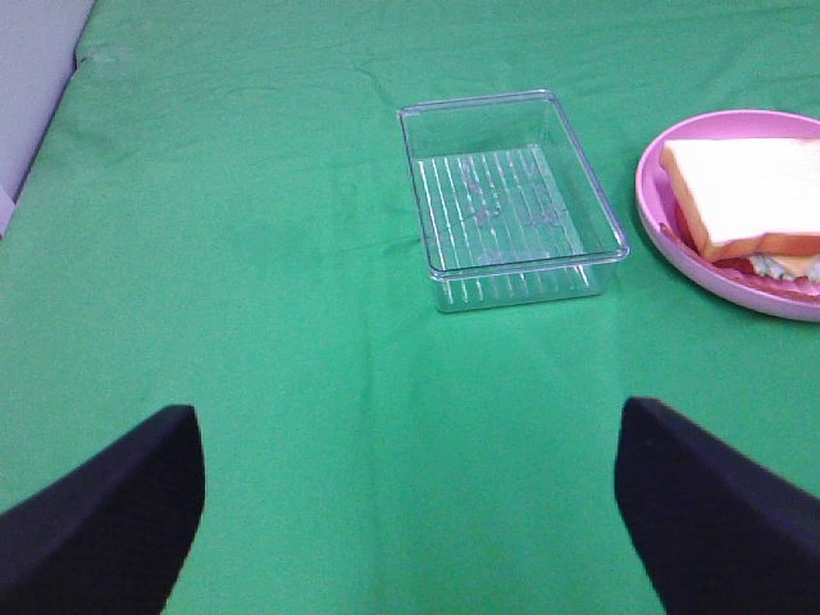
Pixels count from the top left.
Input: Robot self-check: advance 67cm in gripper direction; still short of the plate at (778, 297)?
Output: Nope.
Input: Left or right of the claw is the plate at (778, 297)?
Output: Right.
